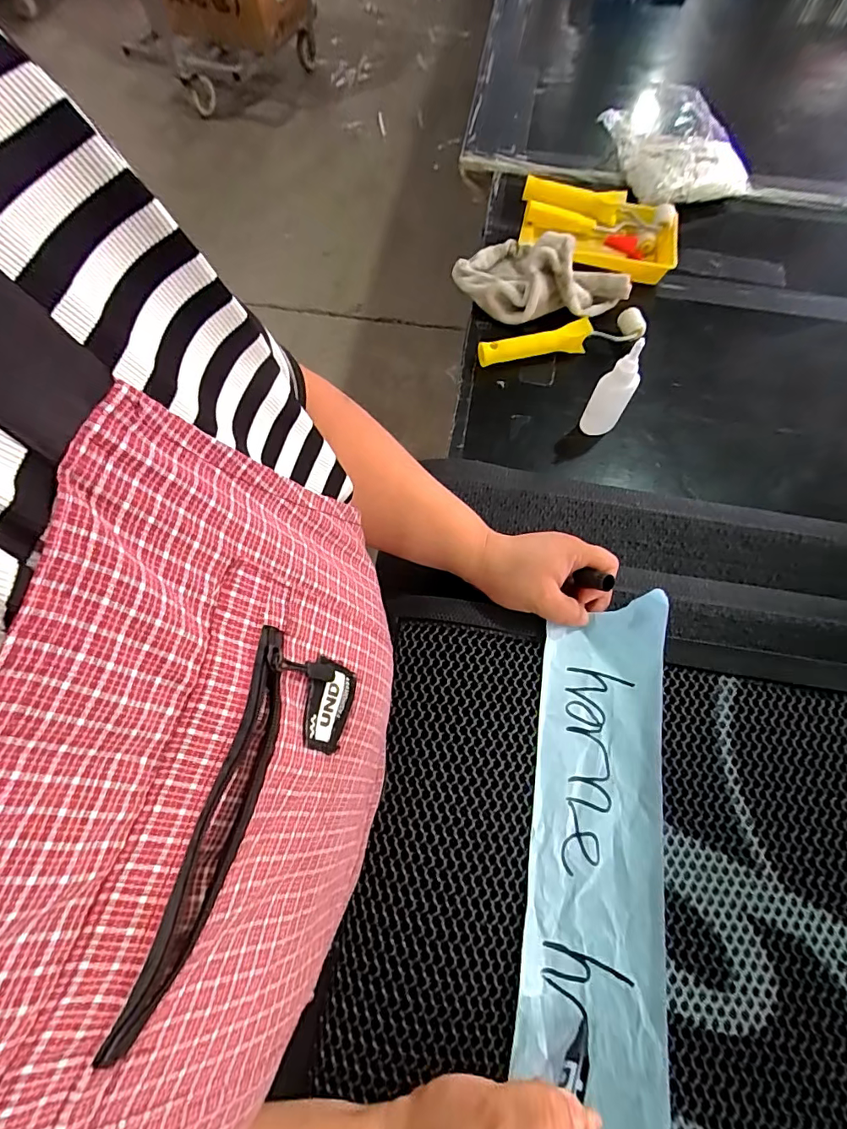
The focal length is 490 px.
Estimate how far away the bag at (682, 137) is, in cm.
67.9
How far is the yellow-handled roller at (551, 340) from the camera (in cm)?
58.1
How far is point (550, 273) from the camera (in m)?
0.559
